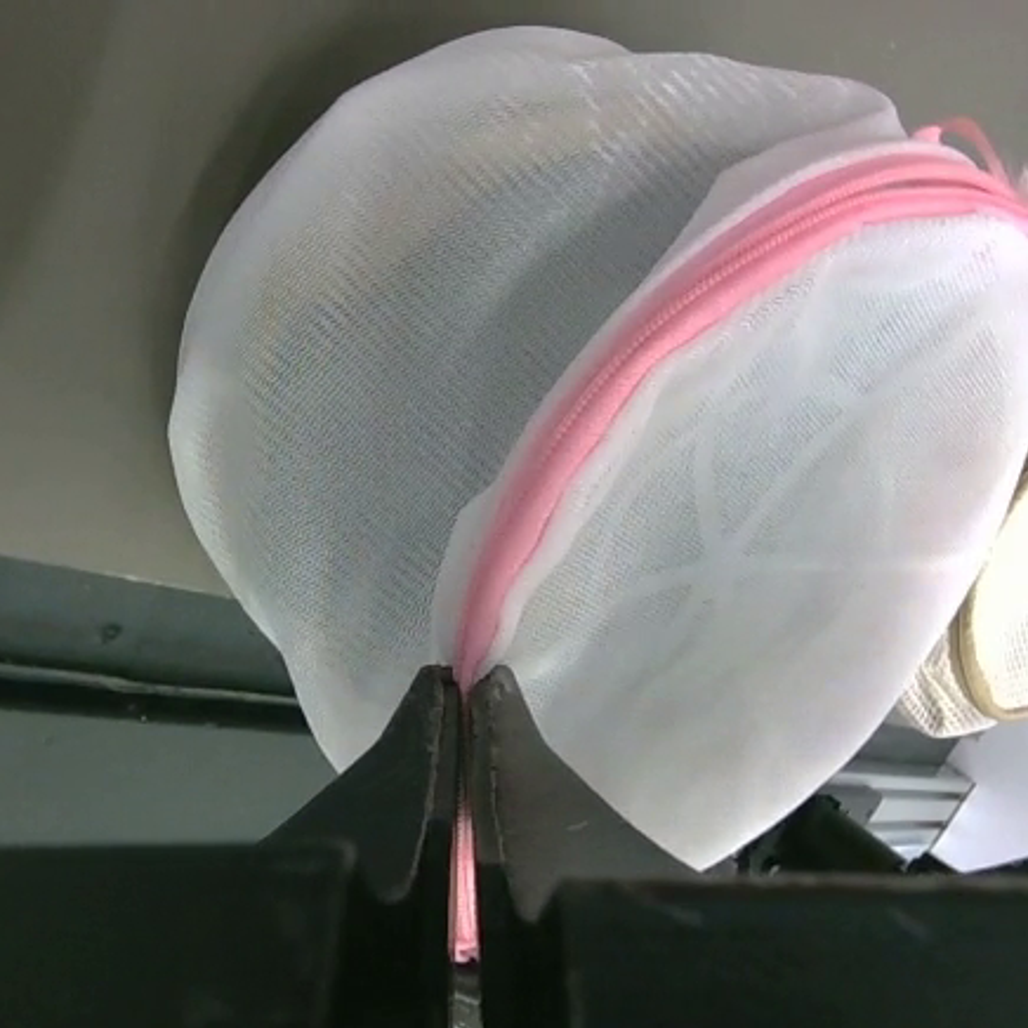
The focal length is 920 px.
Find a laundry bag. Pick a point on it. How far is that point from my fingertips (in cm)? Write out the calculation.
Where the fingertips would meet: at (465, 686), depth ≈ 14.9 cm
Laundry bag: at (614, 371), depth ≈ 13.1 cm
Forward = object depth - fingertip depth = 13.1 - 14.9 = -1.8 cm
Right of the fingertips ≈ 2.1 cm
Down from the fingertips ≈ -4.7 cm
Total distance = √(forward² + right² + down²) = √((-1.8)² + 2.1² + (-4.7)²) = 5.5 cm
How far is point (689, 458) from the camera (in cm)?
17.5
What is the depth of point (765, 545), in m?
0.192
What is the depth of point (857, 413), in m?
0.186
